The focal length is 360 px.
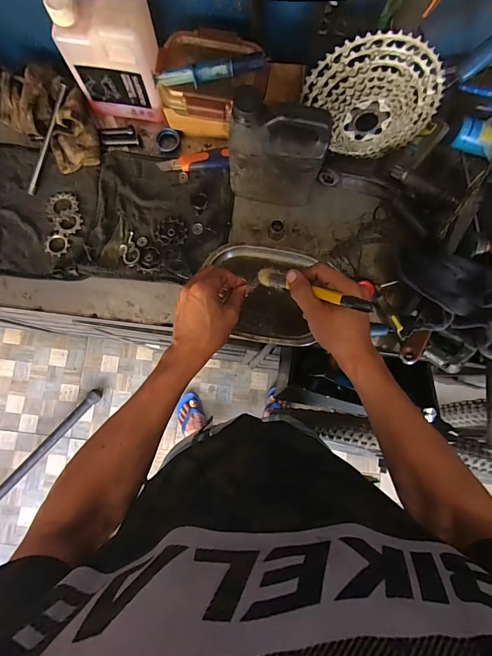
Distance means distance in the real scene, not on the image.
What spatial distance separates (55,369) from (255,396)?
77.9cm

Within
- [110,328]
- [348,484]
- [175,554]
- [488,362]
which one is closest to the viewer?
[175,554]

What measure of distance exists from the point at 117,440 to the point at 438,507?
13.50 inches

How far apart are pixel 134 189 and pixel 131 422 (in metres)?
0.396

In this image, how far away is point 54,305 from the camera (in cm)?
56.8

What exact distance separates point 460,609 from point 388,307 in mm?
454

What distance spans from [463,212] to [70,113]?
60.2 cm

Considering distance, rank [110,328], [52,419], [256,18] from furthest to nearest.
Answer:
[52,419], [110,328], [256,18]

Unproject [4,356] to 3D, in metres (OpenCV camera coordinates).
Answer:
(-0.926, 0.109, 1.376)

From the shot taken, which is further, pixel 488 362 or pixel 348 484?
pixel 488 362

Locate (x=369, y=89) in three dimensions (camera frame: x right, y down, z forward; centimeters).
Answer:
(16.2, -31.3, 47.0)

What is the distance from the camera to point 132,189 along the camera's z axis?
0.595 meters

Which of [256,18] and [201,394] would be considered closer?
[256,18]

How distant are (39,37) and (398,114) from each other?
1.857ft

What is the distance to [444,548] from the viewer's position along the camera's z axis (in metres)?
0.254

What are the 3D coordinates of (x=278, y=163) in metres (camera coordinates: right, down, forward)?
(0.044, -0.221, 0.480)

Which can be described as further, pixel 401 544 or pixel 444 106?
pixel 444 106

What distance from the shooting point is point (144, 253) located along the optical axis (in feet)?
1.912

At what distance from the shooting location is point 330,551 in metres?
0.233

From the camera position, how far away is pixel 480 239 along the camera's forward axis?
52.4cm

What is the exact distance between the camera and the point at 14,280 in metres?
0.572

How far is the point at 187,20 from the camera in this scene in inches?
19.53

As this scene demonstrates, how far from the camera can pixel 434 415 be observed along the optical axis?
648mm
